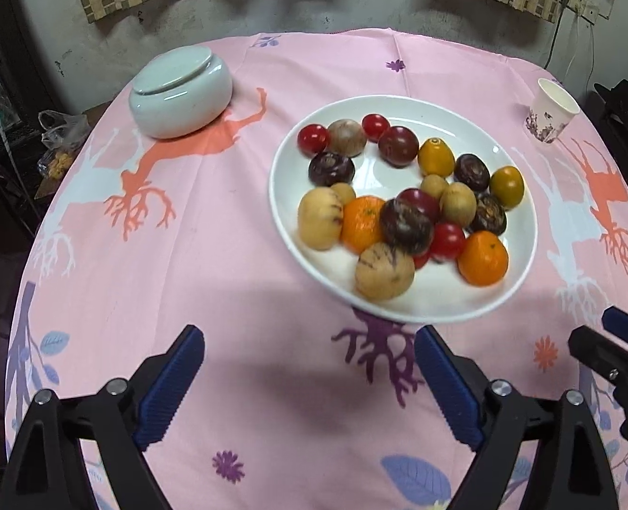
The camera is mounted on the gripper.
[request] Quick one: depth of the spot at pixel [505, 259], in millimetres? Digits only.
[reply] 196
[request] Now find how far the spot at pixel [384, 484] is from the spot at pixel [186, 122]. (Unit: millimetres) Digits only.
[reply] 407
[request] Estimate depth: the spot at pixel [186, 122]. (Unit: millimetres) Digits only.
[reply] 294
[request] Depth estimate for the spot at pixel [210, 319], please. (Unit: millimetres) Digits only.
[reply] 220
